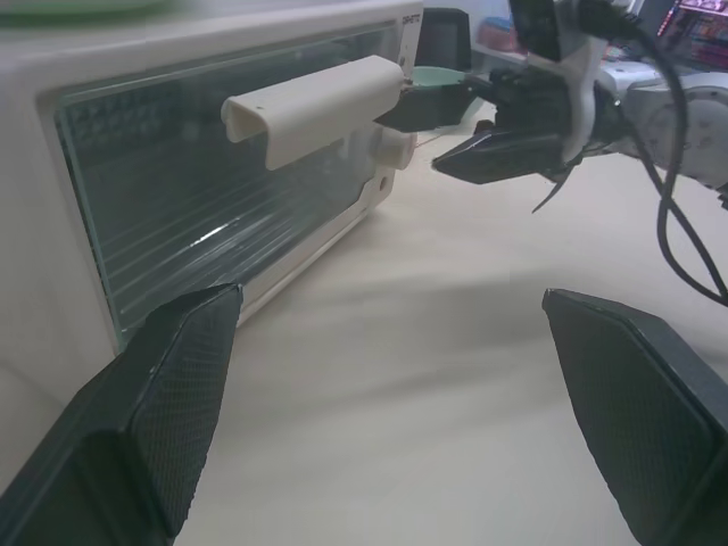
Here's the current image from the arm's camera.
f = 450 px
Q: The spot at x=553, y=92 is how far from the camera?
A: Approximately 25.2 cm.
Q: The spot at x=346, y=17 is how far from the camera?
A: Approximately 23.5 cm.
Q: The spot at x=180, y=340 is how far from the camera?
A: Approximately 6.9 cm.
